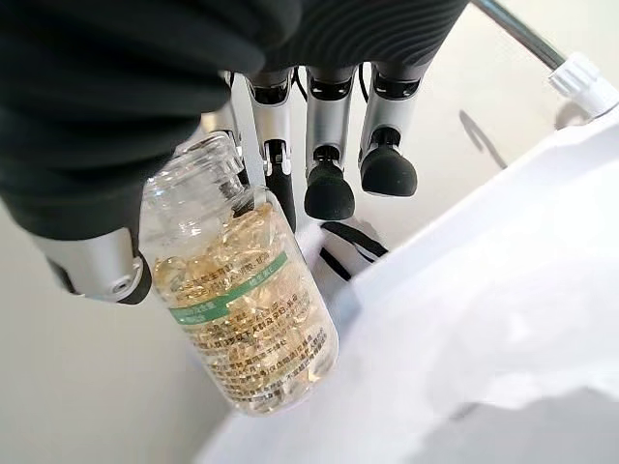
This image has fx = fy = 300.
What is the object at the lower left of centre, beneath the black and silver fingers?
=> A clear bottle with printed text
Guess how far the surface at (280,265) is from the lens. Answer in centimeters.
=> 9
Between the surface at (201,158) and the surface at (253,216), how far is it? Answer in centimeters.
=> 2
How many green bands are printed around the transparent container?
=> There is one green band on the container.
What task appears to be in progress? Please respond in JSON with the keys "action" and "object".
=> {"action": "grasping or holding", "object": "transparent bottle"}
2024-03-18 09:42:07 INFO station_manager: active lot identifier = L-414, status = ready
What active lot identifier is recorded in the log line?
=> The recorded active lot identifier is L-414.
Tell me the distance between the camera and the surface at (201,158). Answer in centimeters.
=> 8
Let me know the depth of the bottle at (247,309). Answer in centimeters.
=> 9
